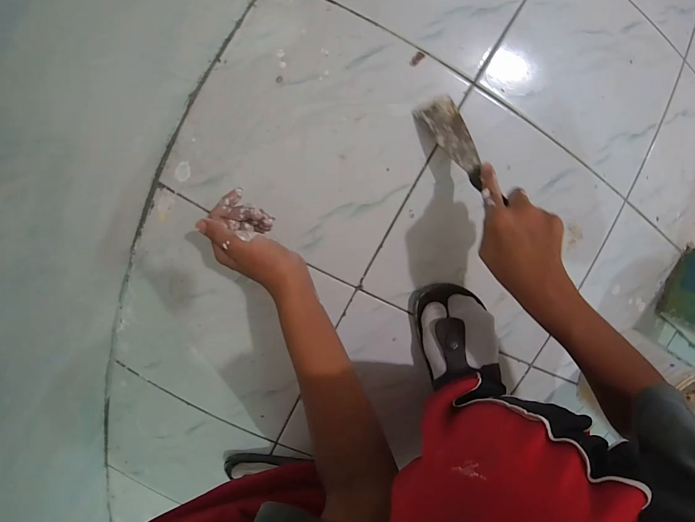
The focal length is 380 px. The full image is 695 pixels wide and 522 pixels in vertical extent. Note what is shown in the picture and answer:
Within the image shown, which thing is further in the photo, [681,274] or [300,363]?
[681,274]

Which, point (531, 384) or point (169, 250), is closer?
point (169, 250)

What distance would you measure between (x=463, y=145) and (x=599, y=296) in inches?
13.35

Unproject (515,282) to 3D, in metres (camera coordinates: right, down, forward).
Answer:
(0.156, 0.022, 0.330)

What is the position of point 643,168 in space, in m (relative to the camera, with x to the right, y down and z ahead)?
(0.448, -0.142, 0.438)

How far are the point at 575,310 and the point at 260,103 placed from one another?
1.348 feet

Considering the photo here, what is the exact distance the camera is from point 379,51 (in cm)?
40.3

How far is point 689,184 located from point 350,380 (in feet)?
2.069

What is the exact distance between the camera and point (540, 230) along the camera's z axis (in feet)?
1.042

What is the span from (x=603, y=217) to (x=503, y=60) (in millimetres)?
271

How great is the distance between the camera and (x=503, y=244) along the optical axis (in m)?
0.327

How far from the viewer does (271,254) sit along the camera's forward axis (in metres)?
0.356

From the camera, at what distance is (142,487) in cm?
57.6

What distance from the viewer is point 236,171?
0.441 meters

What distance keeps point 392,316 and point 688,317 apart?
48.5 cm

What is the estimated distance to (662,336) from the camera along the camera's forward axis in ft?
1.717

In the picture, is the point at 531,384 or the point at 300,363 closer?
the point at 300,363

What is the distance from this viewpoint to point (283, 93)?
417 millimetres

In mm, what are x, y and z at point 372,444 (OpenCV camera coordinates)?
(17, 177, 337)

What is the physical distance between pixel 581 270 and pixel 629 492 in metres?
0.453

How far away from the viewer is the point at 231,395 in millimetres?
525
